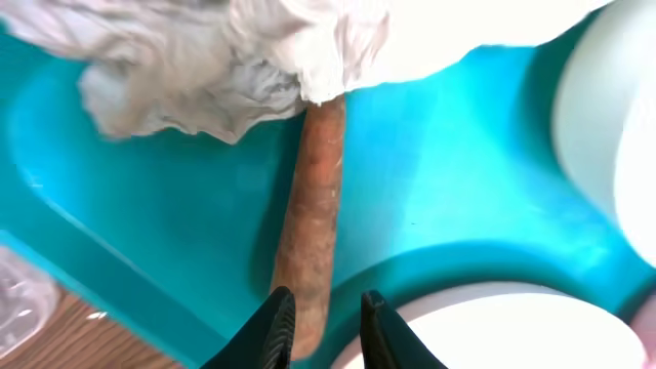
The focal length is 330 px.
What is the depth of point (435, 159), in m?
0.142
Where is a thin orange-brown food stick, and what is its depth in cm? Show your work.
Location: (313, 226)
Endpoints: (284, 223), (335, 229)
Size in pixels = √((335 − 284)² + (229 − 223)²) = 51 px
Actual size ≈ 2.0 cm
Distance from the camera = focal length × actual size / size in pixels = 330 × 2.0 / 51 = 12.9 cm
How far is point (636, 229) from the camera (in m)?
0.103
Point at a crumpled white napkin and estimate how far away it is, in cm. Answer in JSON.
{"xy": [227, 62], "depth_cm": 9.4}
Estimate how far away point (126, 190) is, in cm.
13.9
